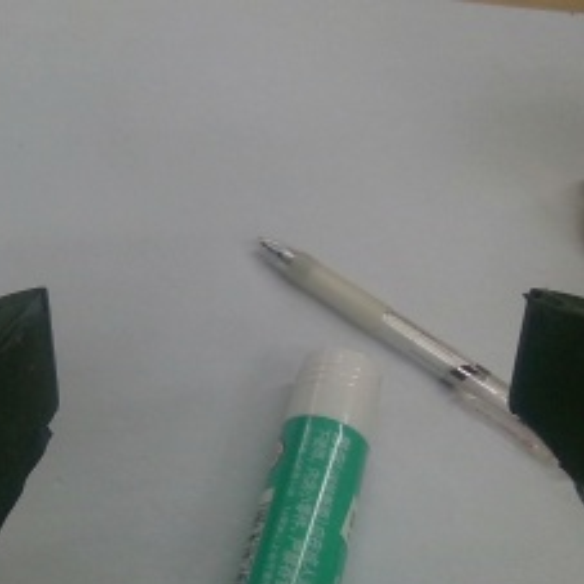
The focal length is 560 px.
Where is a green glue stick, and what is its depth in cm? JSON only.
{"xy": [297, 551], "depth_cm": 13.0}
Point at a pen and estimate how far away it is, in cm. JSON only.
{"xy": [482, 389], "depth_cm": 19.4}
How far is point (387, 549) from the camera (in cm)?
16.1
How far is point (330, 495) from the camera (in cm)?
14.0
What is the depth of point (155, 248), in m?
0.203
